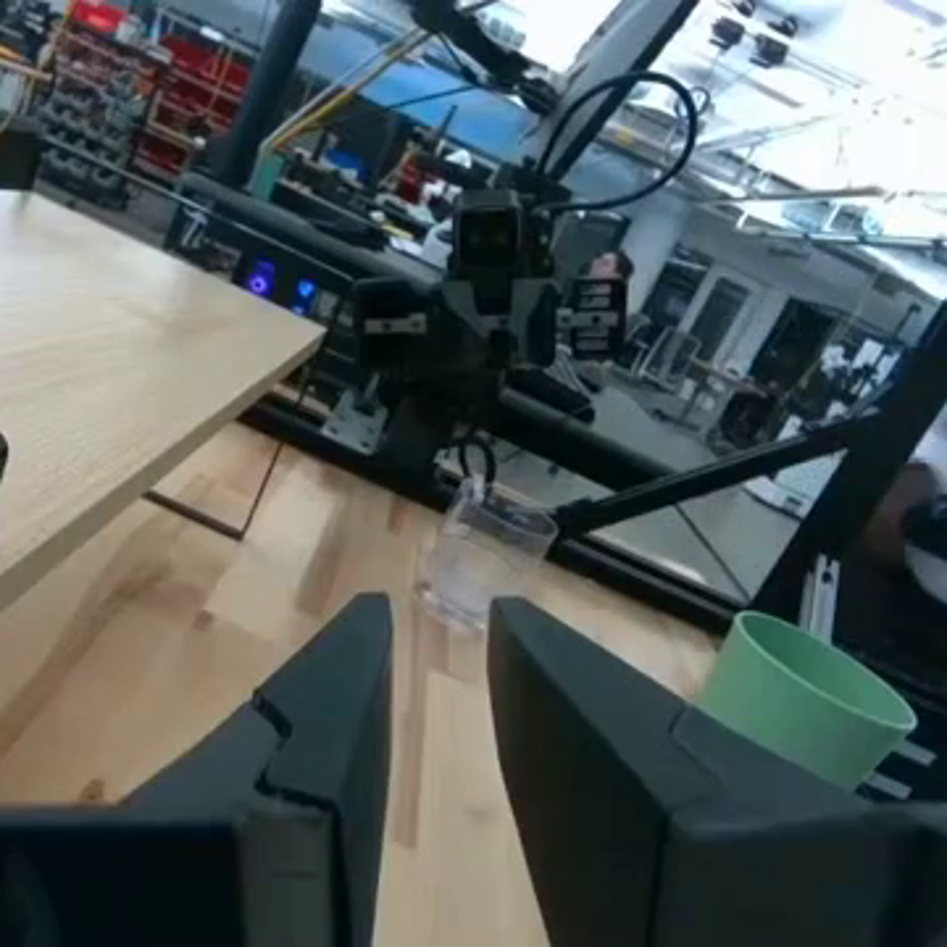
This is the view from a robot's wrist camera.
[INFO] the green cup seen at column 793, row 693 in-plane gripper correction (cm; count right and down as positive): +18, +16
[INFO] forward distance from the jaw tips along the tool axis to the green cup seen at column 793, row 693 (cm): 23
